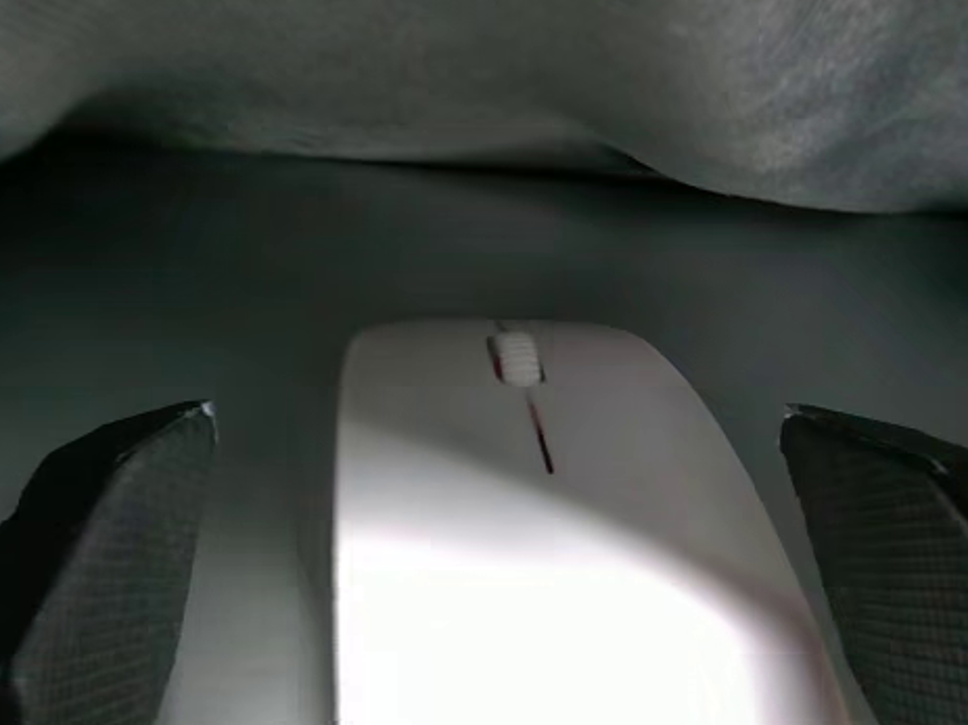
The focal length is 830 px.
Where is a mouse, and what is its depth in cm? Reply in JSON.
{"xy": [580, 650], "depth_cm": 9.1}
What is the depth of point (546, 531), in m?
0.10
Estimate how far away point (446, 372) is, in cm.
12.6
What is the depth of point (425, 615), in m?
0.09
